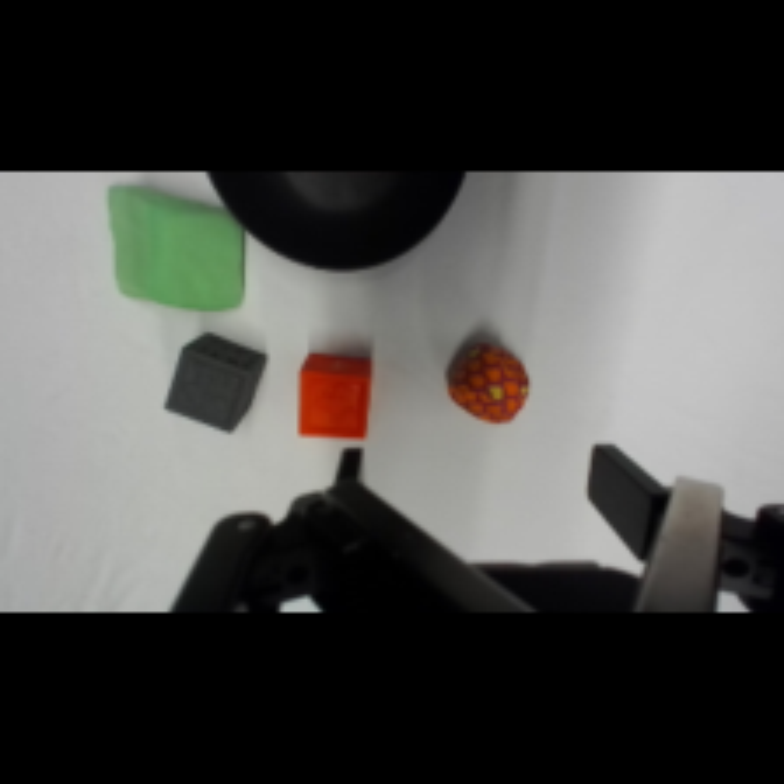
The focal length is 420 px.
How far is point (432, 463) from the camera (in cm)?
41.6
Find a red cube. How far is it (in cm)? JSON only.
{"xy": [334, 397], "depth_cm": 33.9}
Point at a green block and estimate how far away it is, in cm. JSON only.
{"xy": [176, 246], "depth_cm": 30.4}
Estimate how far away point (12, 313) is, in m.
0.354
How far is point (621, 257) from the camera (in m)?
0.358
